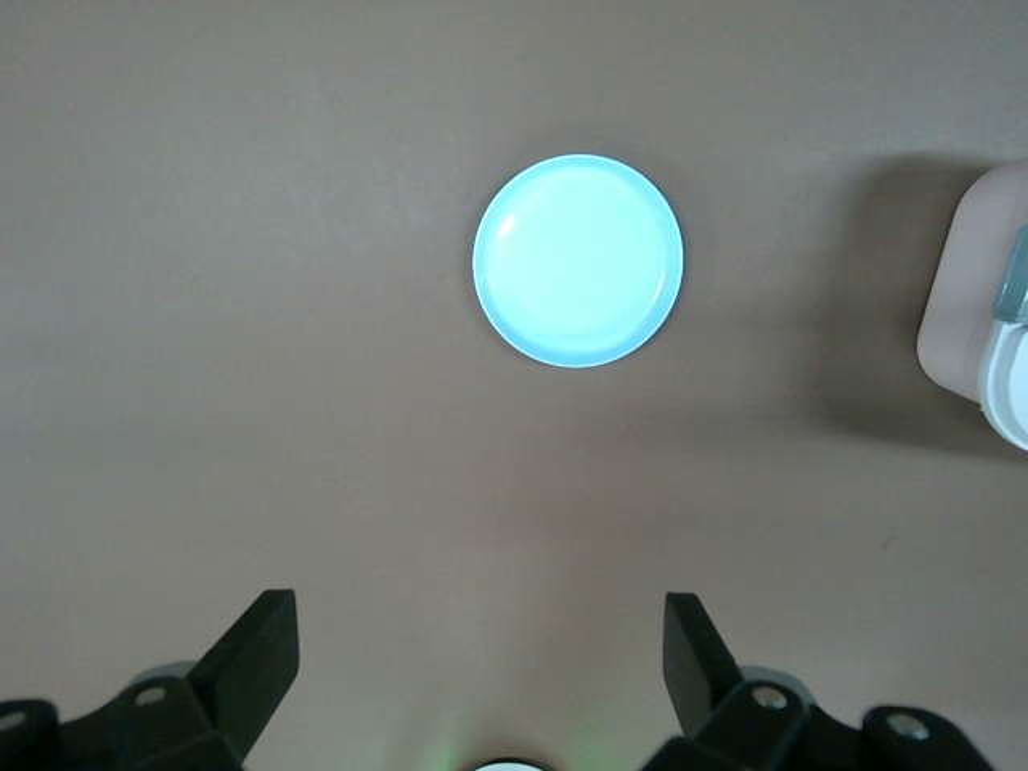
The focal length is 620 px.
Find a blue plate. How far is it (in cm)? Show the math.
Location: (580, 249)
Opposite edges: (503, 336), (653, 186)
Apparent size = sqrt((653 - 503)**2 + (336 - 186)**2) = 212 px
Real size ~ 18.6 cm
Distance from the camera = focal length * real size / apparent size = 620 * 18.6 / 212 = 54.4 cm
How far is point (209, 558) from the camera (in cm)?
66.2
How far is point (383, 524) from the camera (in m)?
0.640
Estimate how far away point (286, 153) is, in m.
0.565
